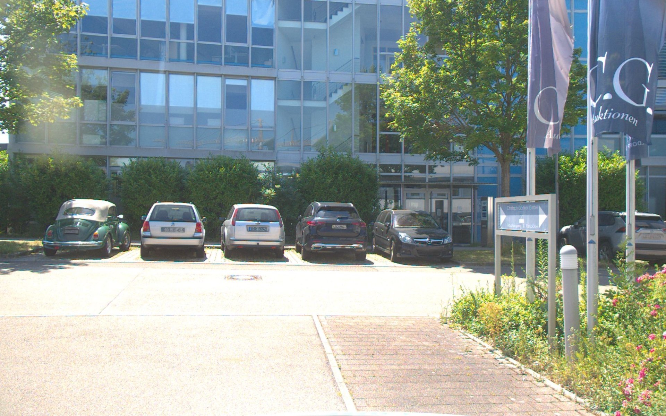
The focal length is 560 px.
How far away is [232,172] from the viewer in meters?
21.2

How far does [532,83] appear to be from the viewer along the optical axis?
24.9 ft

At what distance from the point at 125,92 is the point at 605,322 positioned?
81.3ft

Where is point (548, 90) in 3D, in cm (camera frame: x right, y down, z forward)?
(281, -145, 747)

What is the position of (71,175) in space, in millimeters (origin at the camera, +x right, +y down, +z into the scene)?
(-9478, -998, 19863)

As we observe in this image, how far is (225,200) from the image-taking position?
21140 mm

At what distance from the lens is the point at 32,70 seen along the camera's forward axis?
16143mm

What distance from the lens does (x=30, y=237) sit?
64.2 feet

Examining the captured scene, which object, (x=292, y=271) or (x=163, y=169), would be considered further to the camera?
(x=163, y=169)

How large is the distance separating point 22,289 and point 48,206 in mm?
11326

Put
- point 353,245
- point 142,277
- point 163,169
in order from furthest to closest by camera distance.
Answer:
1. point 163,169
2. point 353,245
3. point 142,277

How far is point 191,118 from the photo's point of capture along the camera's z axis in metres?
25.0

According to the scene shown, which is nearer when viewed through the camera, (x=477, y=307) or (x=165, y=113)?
(x=477, y=307)

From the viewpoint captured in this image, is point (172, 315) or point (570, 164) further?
point (570, 164)

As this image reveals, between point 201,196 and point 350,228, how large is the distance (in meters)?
7.58

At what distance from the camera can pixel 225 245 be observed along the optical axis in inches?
733

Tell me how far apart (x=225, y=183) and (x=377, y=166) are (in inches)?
323

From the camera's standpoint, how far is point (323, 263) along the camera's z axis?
49.5 feet

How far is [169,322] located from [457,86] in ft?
41.4

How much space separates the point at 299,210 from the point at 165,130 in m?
7.60

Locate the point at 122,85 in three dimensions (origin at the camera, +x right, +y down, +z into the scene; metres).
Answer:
(-9.83, -5.16, 25.49)

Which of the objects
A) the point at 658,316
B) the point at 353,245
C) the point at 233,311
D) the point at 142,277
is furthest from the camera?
the point at 353,245

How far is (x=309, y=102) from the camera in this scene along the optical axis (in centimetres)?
2629
